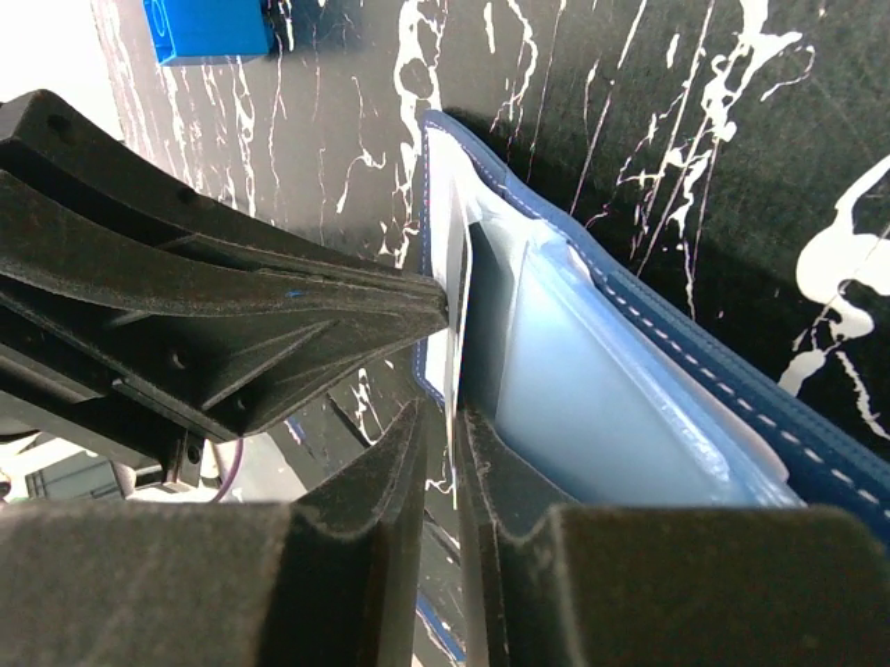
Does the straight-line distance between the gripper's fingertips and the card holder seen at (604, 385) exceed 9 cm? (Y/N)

N.

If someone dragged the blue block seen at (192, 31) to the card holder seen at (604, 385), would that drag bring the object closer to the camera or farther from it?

Closer.

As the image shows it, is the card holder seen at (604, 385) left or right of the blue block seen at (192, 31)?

Right.

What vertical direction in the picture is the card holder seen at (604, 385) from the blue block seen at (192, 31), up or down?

Down.

